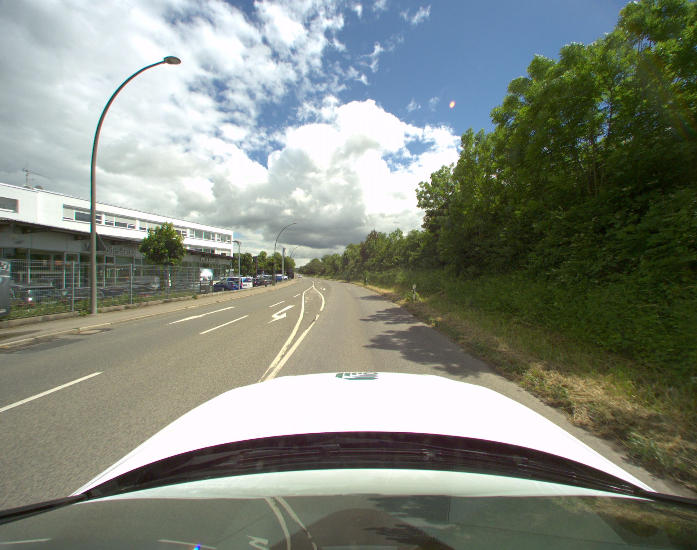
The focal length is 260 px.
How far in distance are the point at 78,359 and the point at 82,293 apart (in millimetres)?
7358

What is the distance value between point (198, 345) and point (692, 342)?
319 inches

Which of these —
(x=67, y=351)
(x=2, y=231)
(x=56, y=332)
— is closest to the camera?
(x=67, y=351)

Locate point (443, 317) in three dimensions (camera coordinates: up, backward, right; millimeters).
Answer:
(-1392, -8297, 2877)

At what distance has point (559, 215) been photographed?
633cm

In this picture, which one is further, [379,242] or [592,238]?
[379,242]

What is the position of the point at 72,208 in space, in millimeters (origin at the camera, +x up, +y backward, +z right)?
(7729, -31400, -33864)

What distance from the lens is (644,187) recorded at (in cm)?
548

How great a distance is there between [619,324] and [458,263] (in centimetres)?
731

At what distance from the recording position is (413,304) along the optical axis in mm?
11836

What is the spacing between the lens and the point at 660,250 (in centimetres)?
451

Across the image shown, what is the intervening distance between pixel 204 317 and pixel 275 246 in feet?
107

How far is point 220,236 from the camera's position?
52.3 meters

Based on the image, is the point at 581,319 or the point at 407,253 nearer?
the point at 581,319

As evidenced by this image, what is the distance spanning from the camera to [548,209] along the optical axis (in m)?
7.13

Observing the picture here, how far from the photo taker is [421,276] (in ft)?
58.2

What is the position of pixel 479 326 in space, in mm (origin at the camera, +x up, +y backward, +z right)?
(-1383, -6827, 3312)

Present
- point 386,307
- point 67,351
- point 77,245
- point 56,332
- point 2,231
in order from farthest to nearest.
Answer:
point 77,245 > point 2,231 > point 386,307 > point 56,332 > point 67,351

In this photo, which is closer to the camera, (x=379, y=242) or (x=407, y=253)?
(x=407, y=253)

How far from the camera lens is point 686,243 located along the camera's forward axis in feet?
14.1

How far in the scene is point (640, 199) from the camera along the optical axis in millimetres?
5362

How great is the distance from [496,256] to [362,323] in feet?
17.4

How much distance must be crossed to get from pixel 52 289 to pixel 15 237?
14.7 m
